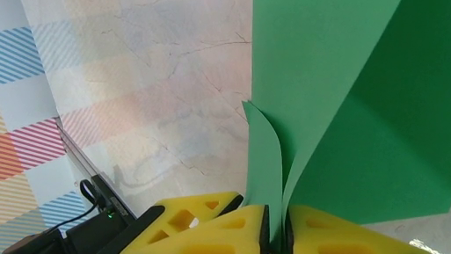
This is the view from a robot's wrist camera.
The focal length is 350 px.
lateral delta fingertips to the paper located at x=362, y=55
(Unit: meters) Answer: right 0.027 meters
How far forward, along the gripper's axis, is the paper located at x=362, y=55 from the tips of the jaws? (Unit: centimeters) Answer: 3.4 centimeters
